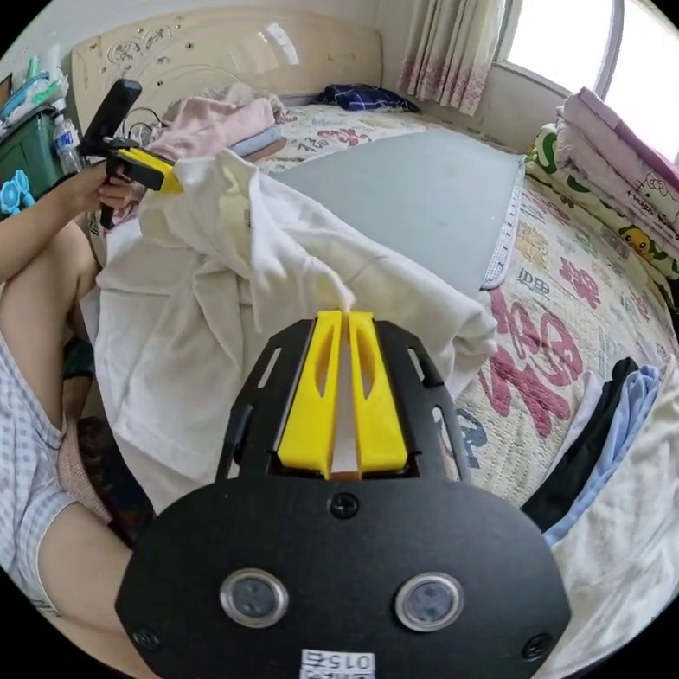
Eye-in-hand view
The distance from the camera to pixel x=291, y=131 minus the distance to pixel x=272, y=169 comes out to 22.3 cm.
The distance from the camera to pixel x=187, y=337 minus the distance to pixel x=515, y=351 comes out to -8.4 cm.
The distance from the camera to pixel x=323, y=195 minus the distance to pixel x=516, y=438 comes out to 23.1 cm.
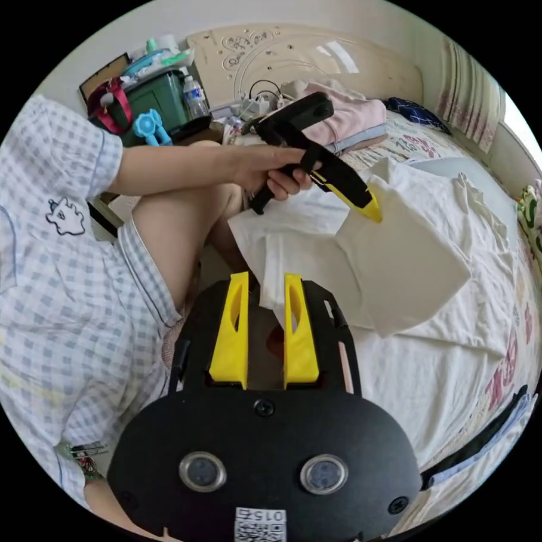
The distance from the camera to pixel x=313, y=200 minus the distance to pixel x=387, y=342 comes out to 16.6 cm.
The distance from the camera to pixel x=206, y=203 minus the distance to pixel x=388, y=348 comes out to 24.6 cm.
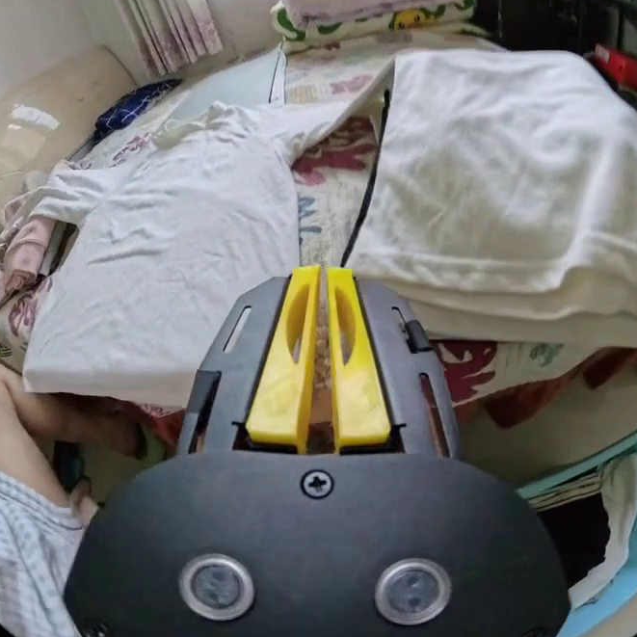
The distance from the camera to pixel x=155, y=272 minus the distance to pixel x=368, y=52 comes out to -52.3 cm.
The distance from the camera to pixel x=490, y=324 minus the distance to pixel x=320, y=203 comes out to -25.3 cm.
